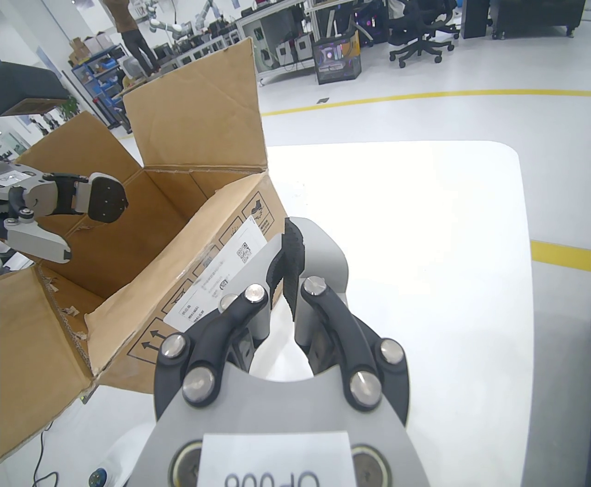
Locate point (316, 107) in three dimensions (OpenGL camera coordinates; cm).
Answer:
(34.3, 135.8, -224.3)

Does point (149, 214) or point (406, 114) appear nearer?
point (149, 214)

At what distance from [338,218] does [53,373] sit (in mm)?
371

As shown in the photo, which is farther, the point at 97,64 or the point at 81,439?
the point at 97,64

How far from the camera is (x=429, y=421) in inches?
7.42

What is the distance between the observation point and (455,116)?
4.731 feet

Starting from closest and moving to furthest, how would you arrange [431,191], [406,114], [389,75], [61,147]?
[61,147]
[431,191]
[406,114]
[389,75]

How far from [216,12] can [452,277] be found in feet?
20.667

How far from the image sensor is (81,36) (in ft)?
13.450

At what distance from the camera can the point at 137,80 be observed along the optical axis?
436.0 centimetres

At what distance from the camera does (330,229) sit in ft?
1.214

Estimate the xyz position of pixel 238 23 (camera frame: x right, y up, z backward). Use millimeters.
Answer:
(-614, 3004, -2899)

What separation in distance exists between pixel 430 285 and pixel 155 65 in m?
6.021

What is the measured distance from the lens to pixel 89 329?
0.682 ft

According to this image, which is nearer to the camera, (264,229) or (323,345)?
(323,345)

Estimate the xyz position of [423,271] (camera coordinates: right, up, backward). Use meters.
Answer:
(0.179, -0.043, -0.276)

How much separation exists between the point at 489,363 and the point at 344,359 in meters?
0.246

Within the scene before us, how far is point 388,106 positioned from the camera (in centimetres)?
180.2

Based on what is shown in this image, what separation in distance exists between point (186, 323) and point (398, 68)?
3.124m

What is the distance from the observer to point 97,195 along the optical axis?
258mm

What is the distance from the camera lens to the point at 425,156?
0.401 m

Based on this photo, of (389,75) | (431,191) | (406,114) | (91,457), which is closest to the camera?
(431,191)

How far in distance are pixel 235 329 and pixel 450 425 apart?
242 millimetres
